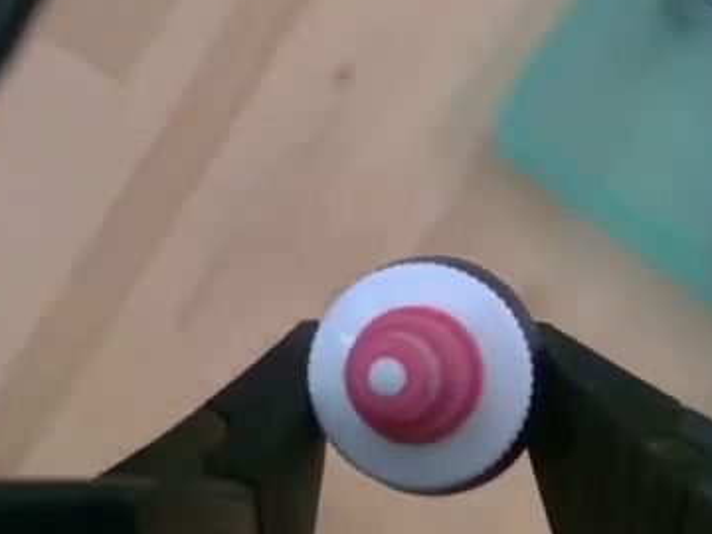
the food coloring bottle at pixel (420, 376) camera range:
3.0in
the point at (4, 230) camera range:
10.5in
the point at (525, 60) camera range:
10.6in
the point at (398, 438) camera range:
3.1in
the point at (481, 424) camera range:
3.1in
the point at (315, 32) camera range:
10.5in
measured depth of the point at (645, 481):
2.5in
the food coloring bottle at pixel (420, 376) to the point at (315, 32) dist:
8.8in
